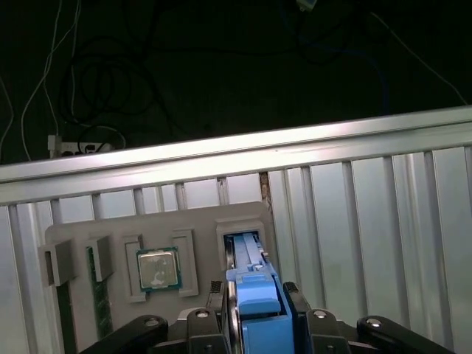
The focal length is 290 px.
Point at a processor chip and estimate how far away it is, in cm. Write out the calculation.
Pixel: (156, 268)
Edge pixels: (156, 250), (161, 289)
Size in pixels = sqrt((161 - 156)**2 + (289 - 250)**2) = 39 px
Actual size ~ 3.5 cm
Depth = focal length * actual size / size in pixels = 290 * 3.5 / 39 = 26.0 cm
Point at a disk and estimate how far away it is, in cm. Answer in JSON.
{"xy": [250, 254], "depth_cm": 18.5}
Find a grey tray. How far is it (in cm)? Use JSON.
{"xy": [200, 222], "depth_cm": 26.7}
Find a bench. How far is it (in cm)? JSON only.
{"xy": [354, 207], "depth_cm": 27.9}
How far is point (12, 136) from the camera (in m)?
1.10
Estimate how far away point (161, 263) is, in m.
0.25
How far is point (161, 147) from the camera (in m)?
0.27
